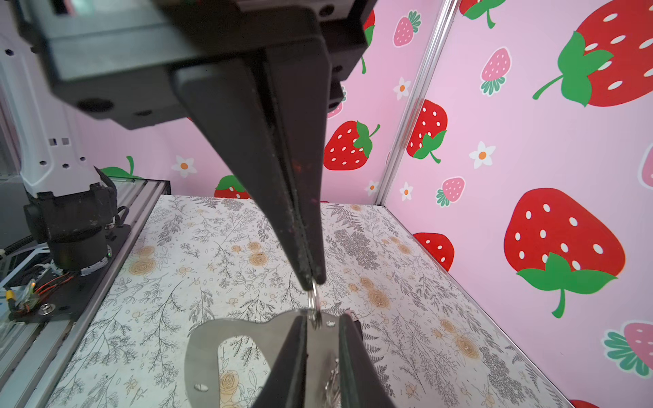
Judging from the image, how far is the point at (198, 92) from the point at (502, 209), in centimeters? About 65 cm.
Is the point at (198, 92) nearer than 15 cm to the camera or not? yes
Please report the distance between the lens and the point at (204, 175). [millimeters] It's roughly 689 mm from the lens.
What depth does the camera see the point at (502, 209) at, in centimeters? Estimated at 52 cm.
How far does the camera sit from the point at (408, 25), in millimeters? Approximately 666 mm.
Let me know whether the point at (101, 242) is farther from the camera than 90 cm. no
